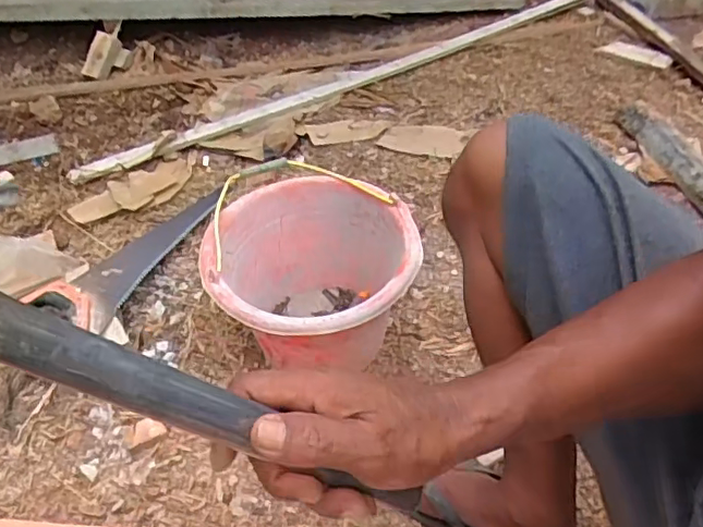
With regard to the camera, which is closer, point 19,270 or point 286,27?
point 19,270

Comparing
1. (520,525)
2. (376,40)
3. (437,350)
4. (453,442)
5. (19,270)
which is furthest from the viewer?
(376,40)

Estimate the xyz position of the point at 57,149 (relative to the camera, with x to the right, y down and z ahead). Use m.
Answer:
(-0.754, -0.292, 1.546)

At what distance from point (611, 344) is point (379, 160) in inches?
41.28

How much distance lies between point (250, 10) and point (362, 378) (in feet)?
6.015

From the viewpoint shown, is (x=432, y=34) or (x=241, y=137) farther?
(x=432, y=34)

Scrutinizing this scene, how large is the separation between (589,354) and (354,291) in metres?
0.675

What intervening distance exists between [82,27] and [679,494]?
6.851ft

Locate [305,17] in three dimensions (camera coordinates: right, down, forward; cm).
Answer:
(-14.3, -76.4, 192.6)

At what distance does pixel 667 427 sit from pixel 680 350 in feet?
0.255

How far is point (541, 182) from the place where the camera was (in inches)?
19.47

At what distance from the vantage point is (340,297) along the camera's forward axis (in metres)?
1.022

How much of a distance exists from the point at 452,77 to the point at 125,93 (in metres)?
0.928

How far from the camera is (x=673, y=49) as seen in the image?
1639mm

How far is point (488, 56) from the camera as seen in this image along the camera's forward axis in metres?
1.711

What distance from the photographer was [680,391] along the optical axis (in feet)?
1.245

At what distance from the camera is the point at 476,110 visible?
5.001ft

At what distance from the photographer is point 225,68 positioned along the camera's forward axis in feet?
6.072

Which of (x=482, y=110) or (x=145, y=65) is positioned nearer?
(x=482, y=110)

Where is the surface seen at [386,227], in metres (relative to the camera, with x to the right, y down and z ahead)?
(0.049, -0.052, 0.896)

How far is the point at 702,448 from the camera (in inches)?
16.57

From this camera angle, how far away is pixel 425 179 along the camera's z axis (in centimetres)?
130.1

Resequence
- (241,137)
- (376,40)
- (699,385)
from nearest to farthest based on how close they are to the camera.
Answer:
1. (699,385)
2. (241,137)
3. (376,40)
